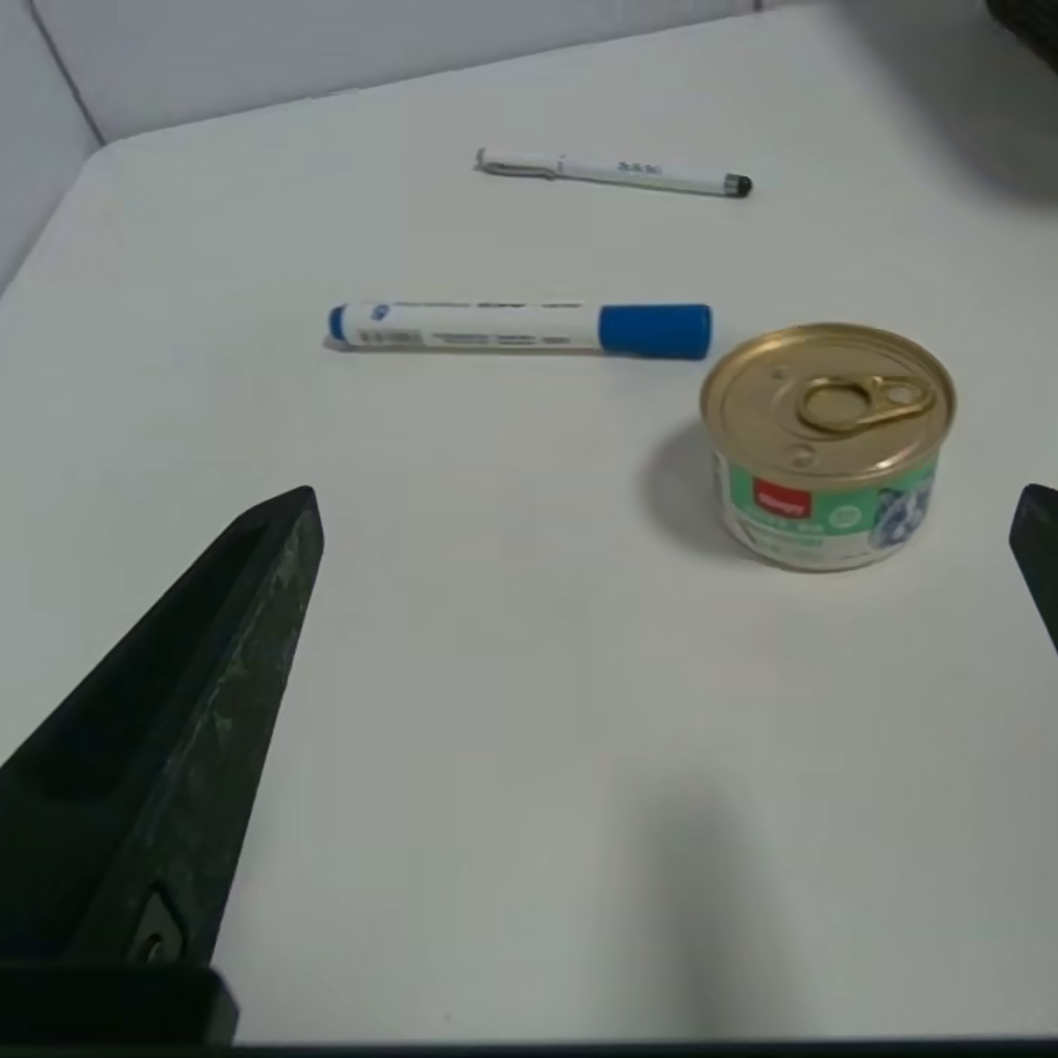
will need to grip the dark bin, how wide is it The camera can't see the dark bin from here.
